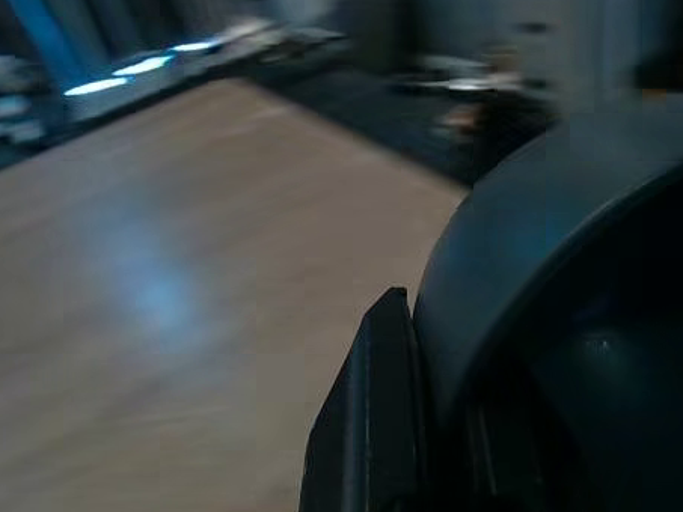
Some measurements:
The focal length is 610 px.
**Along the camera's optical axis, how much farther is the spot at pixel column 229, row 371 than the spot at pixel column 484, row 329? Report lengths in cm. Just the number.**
19.7

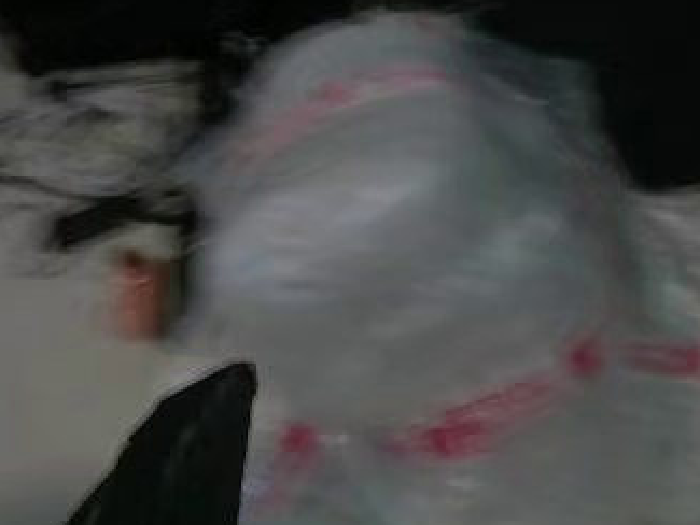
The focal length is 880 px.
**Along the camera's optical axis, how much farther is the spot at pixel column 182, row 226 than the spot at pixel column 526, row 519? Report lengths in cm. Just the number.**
38.0

